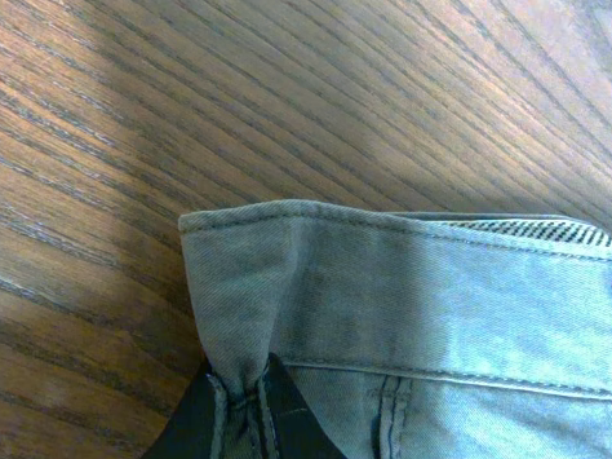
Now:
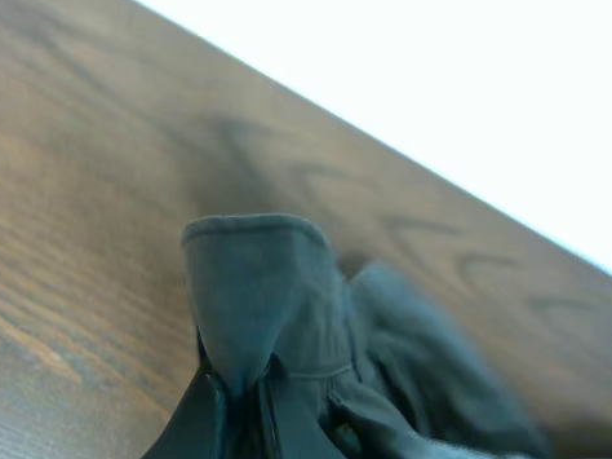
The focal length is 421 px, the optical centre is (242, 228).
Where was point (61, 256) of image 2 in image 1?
out of view
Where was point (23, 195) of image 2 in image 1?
out of view
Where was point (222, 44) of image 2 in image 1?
out of view
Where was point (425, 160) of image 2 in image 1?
out of view
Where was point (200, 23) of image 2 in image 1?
out of view
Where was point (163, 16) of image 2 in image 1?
out of view
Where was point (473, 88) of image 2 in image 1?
out of view
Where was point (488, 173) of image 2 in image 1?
out of view
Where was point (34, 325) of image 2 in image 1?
out of view
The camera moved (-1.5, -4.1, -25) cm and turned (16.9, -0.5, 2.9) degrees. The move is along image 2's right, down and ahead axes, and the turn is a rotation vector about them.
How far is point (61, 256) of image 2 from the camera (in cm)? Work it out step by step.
In image 1: out of view, so can't triangulate
Estimated depth ~ 31.3 cm
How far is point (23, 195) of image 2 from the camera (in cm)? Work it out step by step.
In image 1: out of view, so can't triangulate
Estimated depth ~ 32.0 cm
